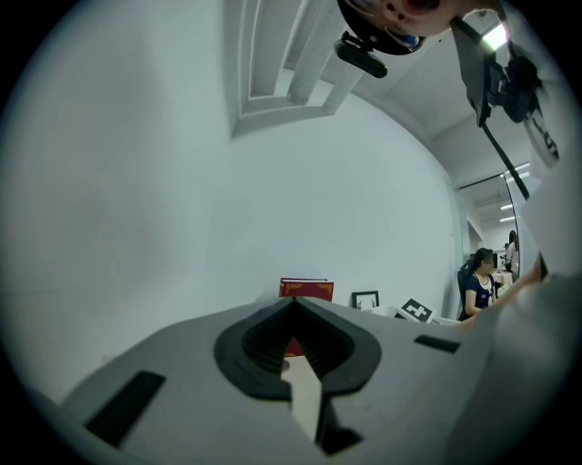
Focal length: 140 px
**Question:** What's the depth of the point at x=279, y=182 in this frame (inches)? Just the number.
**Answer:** 21.5

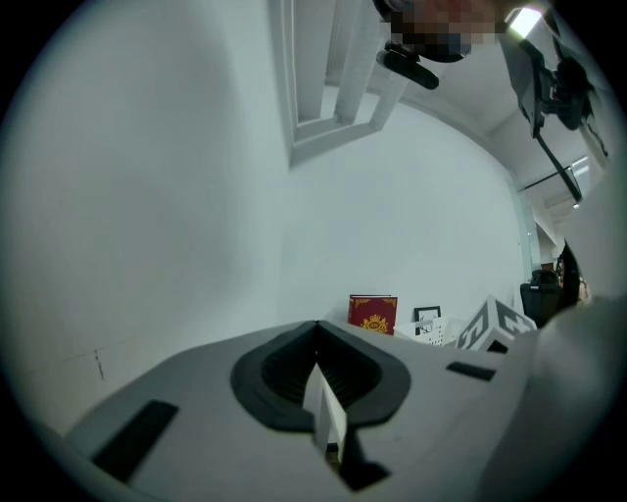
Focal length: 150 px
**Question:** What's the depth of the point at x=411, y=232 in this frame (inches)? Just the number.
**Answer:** 25.2

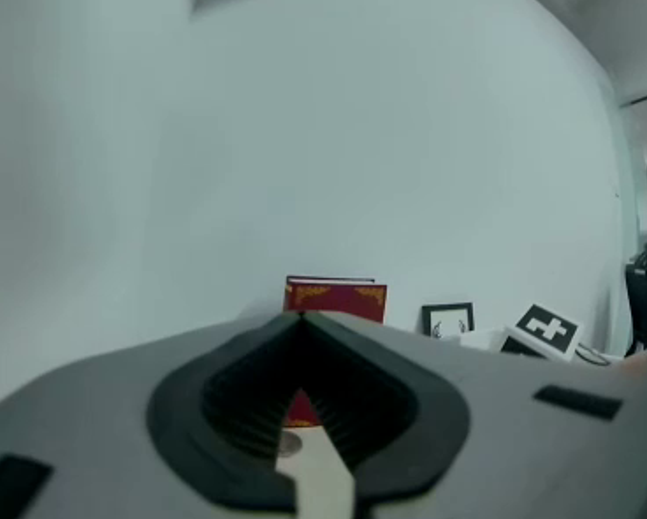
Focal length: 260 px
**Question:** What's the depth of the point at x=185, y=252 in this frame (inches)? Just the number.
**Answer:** 18.4

